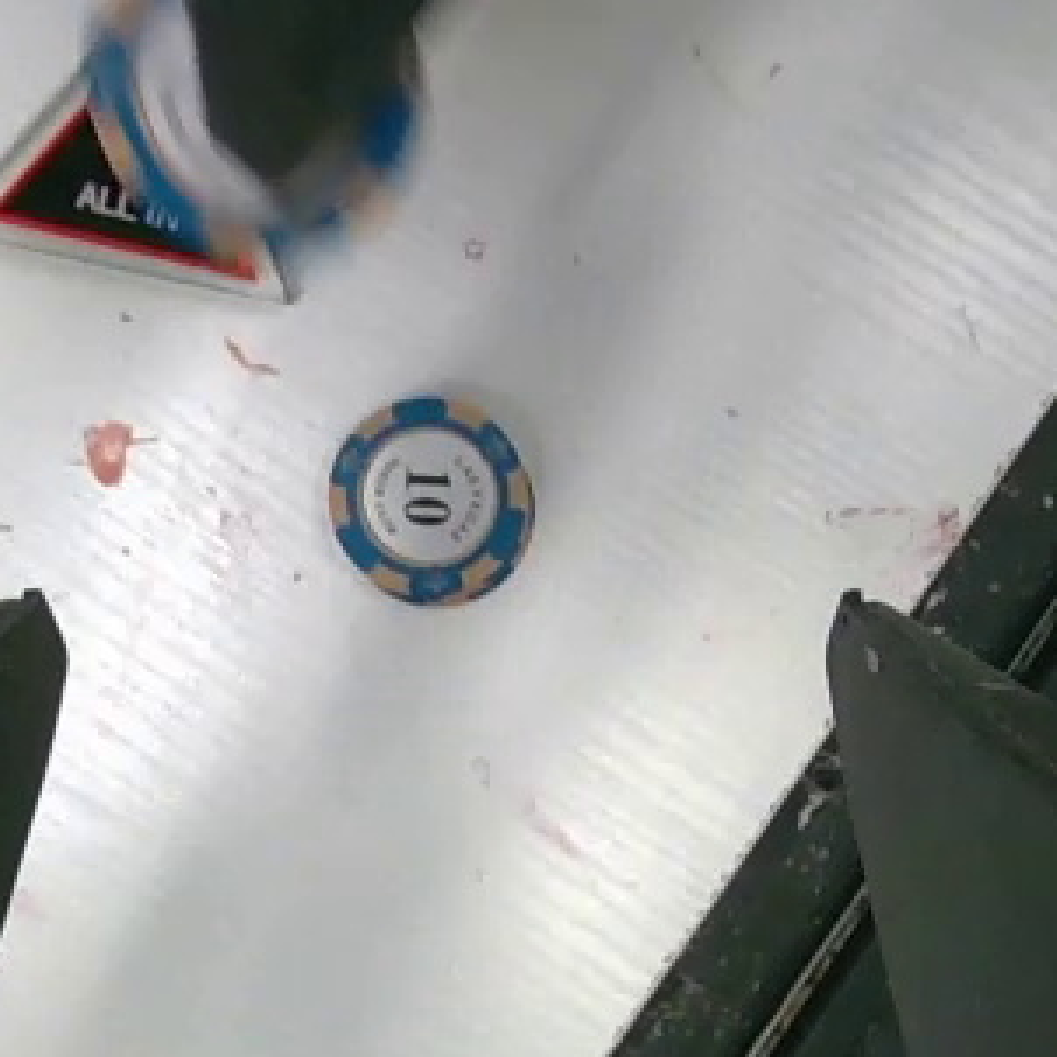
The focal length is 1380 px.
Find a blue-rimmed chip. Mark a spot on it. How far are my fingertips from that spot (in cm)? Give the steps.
Where the fingertips would meet: at (440, 638), depth ≈ 14.9 cm
Blue-rimmed chip: at (432, 498), depth ≈ 27.6 cm
Forward = object depth − fingertip depth = 27.6 − 14.9 = 12.7 cm
Right of the fingertips ≈ -0.7 cm
Down from the fingertips ≈ -1.2 cm
Straight-line distance = √(forward² + right² + down²) = √(12.7² + (-0.7)² + (-1.2)²) = 12.8 cm
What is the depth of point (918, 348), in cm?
28.2
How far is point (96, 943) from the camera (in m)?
0.291
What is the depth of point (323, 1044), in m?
0.293
